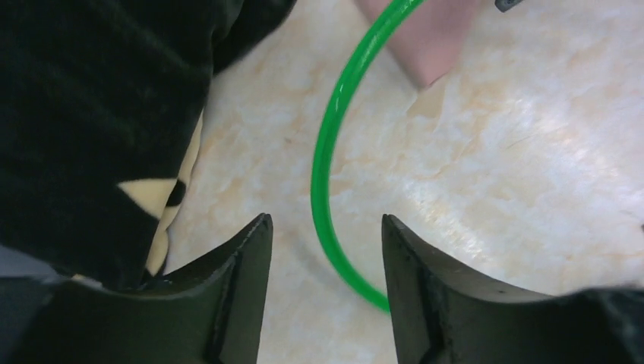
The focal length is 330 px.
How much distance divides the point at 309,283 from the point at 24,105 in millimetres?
247

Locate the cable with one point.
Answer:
(323,175)

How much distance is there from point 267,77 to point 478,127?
0.20 metres

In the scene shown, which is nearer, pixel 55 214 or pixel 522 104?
pixel 55 214

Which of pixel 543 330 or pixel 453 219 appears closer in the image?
pixel 543 330

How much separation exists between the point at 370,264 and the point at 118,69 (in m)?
0.25

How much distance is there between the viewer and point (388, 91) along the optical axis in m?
0.30

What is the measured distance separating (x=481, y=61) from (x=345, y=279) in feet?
0.73

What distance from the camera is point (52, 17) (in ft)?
0.63

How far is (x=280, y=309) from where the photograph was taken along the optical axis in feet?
1.03

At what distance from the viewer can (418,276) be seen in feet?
0.29

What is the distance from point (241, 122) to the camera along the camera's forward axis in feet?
1.09

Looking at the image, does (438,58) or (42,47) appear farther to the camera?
(438,58)

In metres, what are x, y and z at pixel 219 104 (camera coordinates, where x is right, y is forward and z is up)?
(-0.112, 0.338, 0.081)

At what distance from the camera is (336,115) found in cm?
18.3

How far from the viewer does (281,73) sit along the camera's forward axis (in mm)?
326

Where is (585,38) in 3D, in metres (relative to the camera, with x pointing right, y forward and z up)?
(0.217, 0.272, 0.121)

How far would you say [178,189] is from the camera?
31.9 cm
